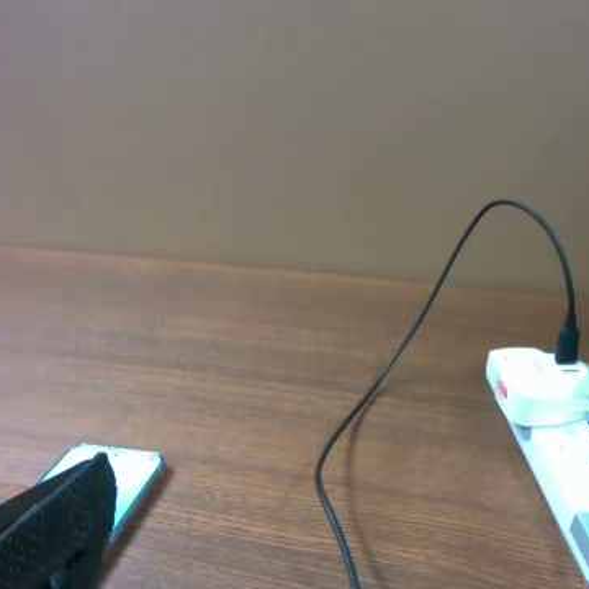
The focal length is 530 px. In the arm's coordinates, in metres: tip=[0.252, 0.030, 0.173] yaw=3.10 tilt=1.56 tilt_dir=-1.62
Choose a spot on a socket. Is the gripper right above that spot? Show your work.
Socket: at (571, 458)
Going straight down, the gripper lands: below the picture
Gap right in the picture: about 0.130 m
Gap up in the picture: about 0.185 m
Picture right, in the arm's axes = (cos(yaw), sin(yaw)) = (cos(3.10), sin(3.10)) = (-0.999, 0.042)
Picture up, in the arm's axes = (-sin(yaw), cos(yaw)) = (-0.042, -0.999)
Move = gap right * picture right + gap up * picture up = 0.130 * (-0.999, 0.042) + 0.185 * (-0.042, -0.999) = (-0.138, -0.179) m
Target = tip + move = (0.252, 0.030) + (-0.138, -0.179) = (0.114, -0.149) m
Length of the move = sqrt((-0.138)^2 + (-0.179)^2) = 0.226 m
Lined up (within 0.02 m)? 0.226 >= 0.02, so no
